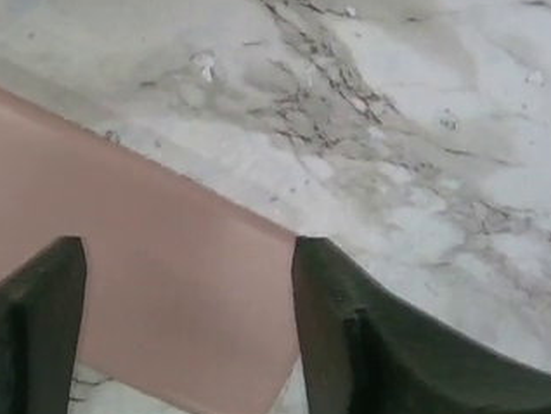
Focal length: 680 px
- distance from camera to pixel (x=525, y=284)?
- 28.0 cm
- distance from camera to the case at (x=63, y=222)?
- 21.2 cm
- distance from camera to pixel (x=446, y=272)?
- 27.3 cm
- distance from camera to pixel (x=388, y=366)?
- 8.3 cm
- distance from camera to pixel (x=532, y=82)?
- 27.7 cm
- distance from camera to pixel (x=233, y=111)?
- 25.3 cm
